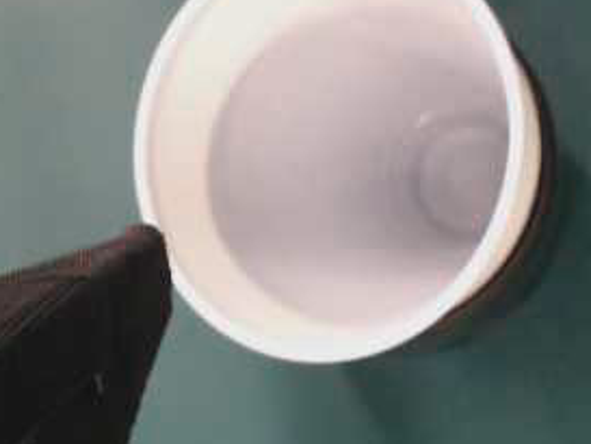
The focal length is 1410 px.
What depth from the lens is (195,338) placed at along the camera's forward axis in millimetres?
360

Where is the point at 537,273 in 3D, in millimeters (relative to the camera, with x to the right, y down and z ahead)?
(59, 13, 339)

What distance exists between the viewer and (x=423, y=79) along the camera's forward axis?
0.318 meters

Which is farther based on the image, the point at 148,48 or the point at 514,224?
the point at 148,48

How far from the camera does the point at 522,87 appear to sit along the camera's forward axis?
25.8 centimetres

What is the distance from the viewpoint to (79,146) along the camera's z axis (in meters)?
0.378

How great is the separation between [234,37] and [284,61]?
0.052 ft

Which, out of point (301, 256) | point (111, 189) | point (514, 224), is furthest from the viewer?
point (111, 189)

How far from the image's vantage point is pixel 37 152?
38.0cm

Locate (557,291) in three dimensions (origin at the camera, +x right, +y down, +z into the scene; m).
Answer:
(0.064, 0.017, 0.341)

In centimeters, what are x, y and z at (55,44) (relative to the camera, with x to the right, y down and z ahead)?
(-6.4, -4.7, 38.5)

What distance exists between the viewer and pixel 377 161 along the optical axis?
33.0 centimetres

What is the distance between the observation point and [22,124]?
38.3 centimetres

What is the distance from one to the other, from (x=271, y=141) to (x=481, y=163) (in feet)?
0.187

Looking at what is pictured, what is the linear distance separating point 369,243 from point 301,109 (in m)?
0.034

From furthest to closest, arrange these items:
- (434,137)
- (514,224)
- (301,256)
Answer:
(434,137) → (301,256) → (514,224)

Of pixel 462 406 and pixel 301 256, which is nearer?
pixel 301 256

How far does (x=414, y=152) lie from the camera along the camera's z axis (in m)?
0.337

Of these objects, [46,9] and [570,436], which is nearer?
[570,436]

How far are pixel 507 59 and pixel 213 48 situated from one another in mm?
68

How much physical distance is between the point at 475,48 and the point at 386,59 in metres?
0.030

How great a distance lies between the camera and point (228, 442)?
35.4 centimetres

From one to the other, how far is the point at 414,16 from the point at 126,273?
15.7 centimetres
